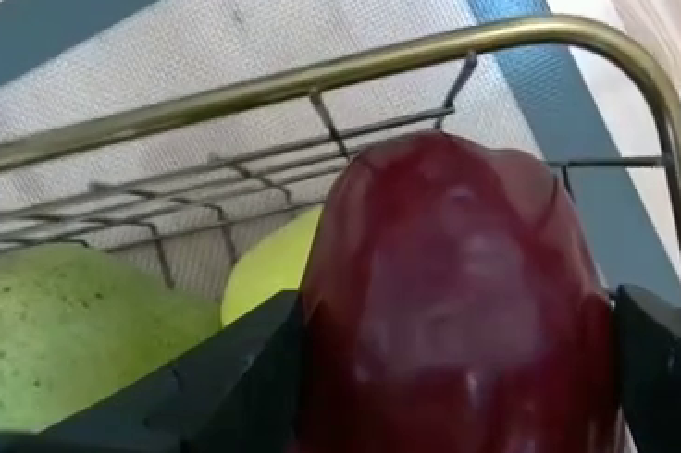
Tracing a straight line with your finger from the green pear at column 37, row 342 toward the dark red fruit at column 443, row 361, do you move left or right?
a: left
b: right
b
Suppose the dark red fruit at column 443, row 361 stays put and the green pear at column 37, row 342 gets nudged toward it. Seen from the camera, does the green pear at column 37, row 342 slide left or right?
a: left
b: right
b
Sorting objects by depth in ascending order, with depth measured from the camera, which comes last, the green pear at column 37, row 342 or the dark red fruit at column 443, row 361?
a: the green pear
b: the dark red fruit
a
